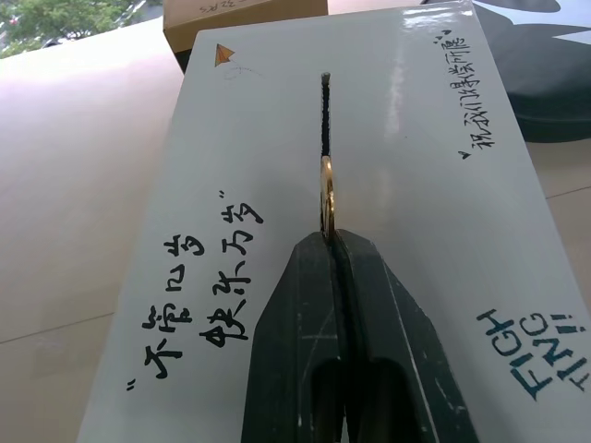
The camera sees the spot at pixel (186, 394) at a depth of 9 cm.
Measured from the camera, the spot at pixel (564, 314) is 9 cm away.
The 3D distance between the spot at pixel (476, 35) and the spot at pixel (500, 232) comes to 9 cm.
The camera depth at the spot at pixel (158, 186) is 12 cm.
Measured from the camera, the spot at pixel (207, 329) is 10 cm away.
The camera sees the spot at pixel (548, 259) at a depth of 9 cm.
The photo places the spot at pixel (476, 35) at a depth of 14 cm.
